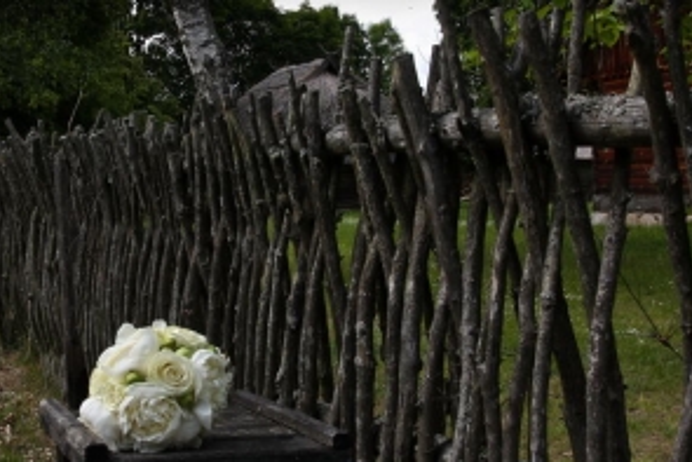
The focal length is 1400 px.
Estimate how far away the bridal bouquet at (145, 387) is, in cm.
318.8
